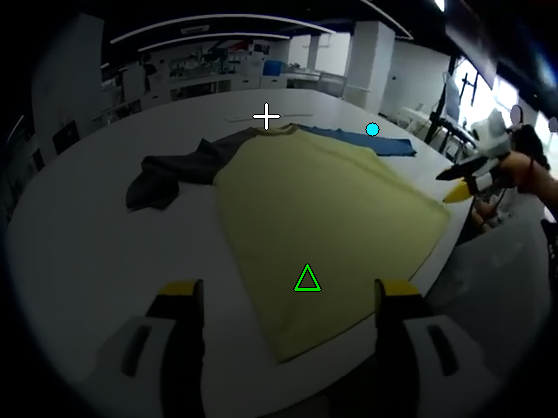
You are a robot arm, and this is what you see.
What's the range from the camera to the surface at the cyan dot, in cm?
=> 57.7 centimeters
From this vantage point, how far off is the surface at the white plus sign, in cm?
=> 53.8 centimeters
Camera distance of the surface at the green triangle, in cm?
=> 17.4 centimeters
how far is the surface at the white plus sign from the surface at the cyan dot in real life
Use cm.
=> 38.0 centimeters
